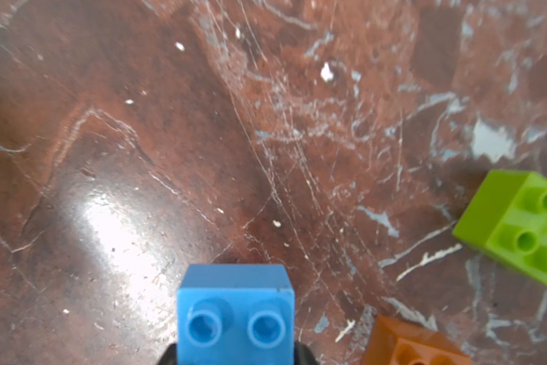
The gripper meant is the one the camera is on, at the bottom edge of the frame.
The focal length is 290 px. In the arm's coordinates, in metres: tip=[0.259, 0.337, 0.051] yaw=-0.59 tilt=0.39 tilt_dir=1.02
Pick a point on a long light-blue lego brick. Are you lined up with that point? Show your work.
Long light-blue lego brick: at (234, 300)
Where the gripper would land: (237, 356)
Offset right in the picture ≈ -0.001 m
Offset up in the picture ≈ 0.022 m
Picture right, in the arm's axes = (cos(yaw), sin(yaw)) = (cos(-0.59), sin(-0.59)) = (0.831, -0.556)
Picture up, in the arm's axes = (-sin(yaw), cos(yaw)) = (0.556, 0.831)
Move = offset right * picture right + offset up * picture up = -0.001 * (0.831, -0.556) + 0.022 * (0.556, 0.831) = (0.011, 0.019) m
Target = tip + move = (0.259, 0.337) + (0.011, 0.019) = (0.270, 0.356) m
Distance to move = sqrt(0.011^2 + 0.019^2) = 0.022 m
Lined up (within 0.02 m)? 0.022 >= 0.02, so no
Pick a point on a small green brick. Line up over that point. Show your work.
Small green brick: at (527, 222)
Where the gripper would land: (237, 356)
Offset right in the picture ≈ 0.112 m
Offset up in the picture ≈ 0.038 m
Picture right, in the arm's axes = (cos(yaw), sin(yaw)) = (cos(-0.59), sin(-0.59)) = (0.831, -0.556)
Picture up, in the arm's axes = (-sin(yaw), cos(yaw)) = (0.556, 0.831)
Move = offset right * picture right + offset up * picture up = 0.112 * (0.831, -0.556) + 0.038 * (0.556, 0.831) = (0.114, -0.031) m
Target = tip + move = (0.259, 0.337) + (0.114, -0.031) = (0.373, 0.306) m
Distance to move = sqrt(0.114^2 + (-0.031)^2) = 0.118 m
Lined up before the move (within 0.02 m)? 0.118 >= 0.02, so no
